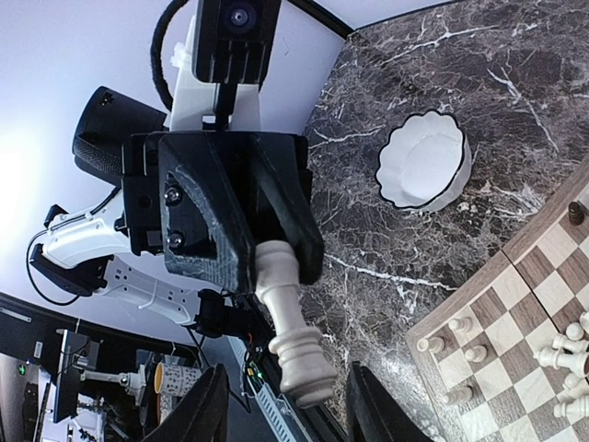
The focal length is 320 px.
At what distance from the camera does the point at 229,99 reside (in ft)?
0.501

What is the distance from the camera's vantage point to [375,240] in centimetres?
44.3

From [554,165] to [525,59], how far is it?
0.162 m

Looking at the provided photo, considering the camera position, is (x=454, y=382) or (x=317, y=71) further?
(x=317, y=71)

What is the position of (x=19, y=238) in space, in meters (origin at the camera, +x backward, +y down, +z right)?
(-0.580, 0.041, -0.649)

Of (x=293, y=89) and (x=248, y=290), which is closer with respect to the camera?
(x=248, y=290)

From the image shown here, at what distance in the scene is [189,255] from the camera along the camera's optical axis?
12.8 cm

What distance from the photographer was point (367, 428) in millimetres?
73

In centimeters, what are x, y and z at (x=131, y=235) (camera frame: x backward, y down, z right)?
(-15.5, 0.7, -8.3)

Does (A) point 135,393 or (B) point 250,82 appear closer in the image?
(B) point 250,82

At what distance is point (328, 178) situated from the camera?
0.600 m

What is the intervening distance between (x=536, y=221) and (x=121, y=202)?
406mm

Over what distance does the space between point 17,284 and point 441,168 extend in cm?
95.0

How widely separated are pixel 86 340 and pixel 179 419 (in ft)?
3.529

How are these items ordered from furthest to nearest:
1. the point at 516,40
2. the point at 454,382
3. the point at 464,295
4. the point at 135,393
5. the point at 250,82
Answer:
1. the point at 135,393
2. the point at 516,40
3. the point at 464,295
4. the point at 454,382
5. the point at 250,82

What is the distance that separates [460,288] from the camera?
28.2cm

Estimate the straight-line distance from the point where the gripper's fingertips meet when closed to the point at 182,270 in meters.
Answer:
0.068

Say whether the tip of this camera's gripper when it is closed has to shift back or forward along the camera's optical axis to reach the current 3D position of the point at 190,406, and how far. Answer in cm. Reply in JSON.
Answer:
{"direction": "back", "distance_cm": 2.4}

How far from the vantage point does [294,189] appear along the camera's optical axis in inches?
4.44

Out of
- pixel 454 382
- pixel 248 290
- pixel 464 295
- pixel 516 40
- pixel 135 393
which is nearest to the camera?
pixel 248 290

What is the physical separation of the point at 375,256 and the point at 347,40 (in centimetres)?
59.9

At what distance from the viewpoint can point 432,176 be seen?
0.376m

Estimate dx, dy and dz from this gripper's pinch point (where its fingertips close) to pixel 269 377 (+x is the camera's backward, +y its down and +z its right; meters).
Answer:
(-0.444, 0.236, -0.031)

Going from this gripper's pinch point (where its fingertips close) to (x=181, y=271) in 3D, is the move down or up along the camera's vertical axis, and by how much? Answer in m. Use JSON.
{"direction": "up", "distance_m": 0.030}

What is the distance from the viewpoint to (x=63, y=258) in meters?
0.339

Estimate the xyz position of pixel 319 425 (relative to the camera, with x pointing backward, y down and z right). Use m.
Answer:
(-0.395, 0.298, 0.050)

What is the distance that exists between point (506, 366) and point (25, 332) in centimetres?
113.2
